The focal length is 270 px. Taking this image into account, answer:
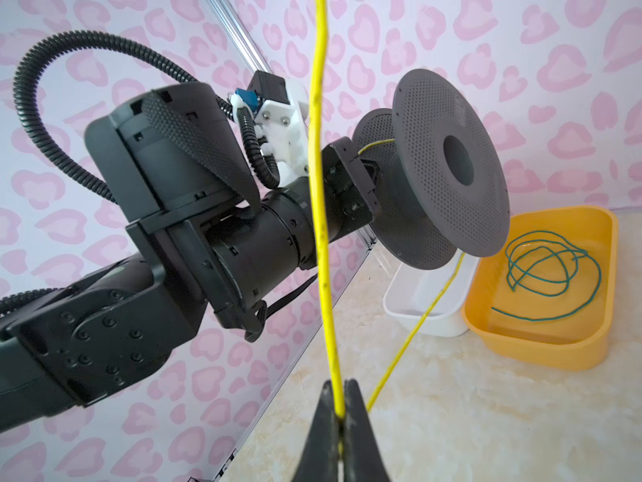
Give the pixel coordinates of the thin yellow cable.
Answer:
(322, 250)

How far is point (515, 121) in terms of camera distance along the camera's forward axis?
1.499ft

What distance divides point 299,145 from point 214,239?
0.108 meters

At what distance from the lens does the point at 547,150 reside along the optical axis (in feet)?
1.480

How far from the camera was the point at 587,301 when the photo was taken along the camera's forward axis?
0.344 meters

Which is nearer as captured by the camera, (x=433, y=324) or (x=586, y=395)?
(x=586, y=395)

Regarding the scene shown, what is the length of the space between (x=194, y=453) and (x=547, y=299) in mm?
741

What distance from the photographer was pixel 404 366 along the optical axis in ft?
1.511

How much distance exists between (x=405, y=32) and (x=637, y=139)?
399 mm

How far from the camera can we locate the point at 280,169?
0.757 ft

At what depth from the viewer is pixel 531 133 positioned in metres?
0.451

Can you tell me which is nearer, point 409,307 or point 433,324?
point 433,324

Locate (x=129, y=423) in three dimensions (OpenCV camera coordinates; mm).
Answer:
(-369, 331, 547)

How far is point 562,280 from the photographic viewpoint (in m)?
0.388

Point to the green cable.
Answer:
[569,278]

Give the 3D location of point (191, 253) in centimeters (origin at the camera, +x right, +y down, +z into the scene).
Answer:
(-7.5, 0.7, 16.3)

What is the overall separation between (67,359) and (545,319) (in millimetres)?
504

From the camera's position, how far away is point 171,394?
1.932ft

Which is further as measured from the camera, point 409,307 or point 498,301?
point 409,307

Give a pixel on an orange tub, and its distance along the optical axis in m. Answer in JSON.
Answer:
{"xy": [539, 346], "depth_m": 0.294}
